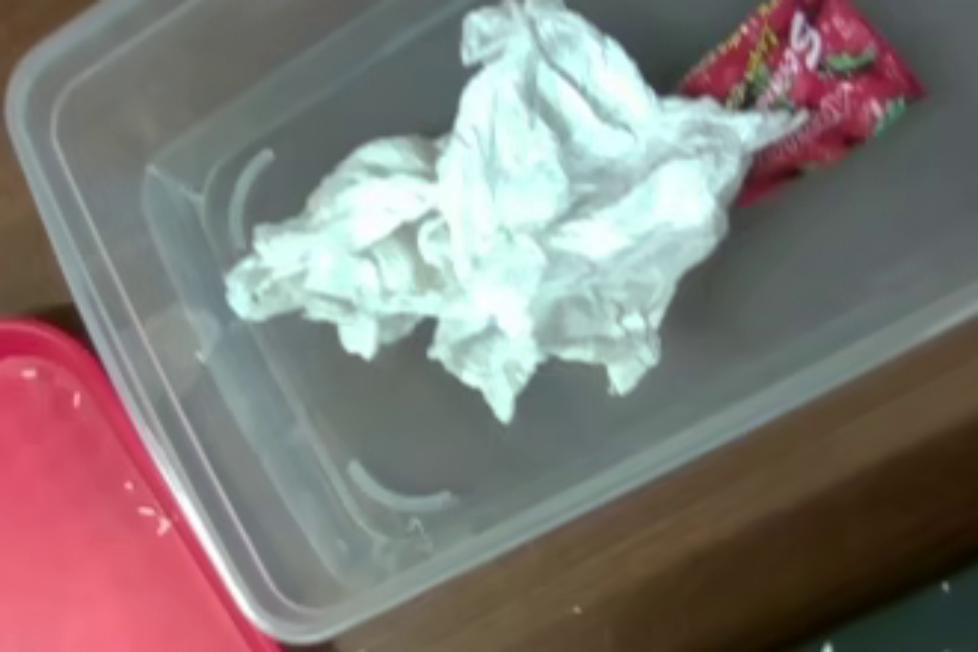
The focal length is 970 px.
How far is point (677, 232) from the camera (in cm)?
30.0
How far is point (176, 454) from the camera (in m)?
0.261
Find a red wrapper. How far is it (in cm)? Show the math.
Location: (807, 57)
Opposite edges: (738, 27), (840, 155)
Size in the image = sqrt((840 - 738)**2 + (155 - 27)**2) = 164 px
True size ~ 5.3 cm
Depth = focal length * true size / size in the image = 970 * 5.3 / 164 = 31.3 cm
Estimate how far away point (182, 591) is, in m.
0.365
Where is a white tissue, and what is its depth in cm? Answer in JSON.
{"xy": [517, 229], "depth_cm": 30.4}
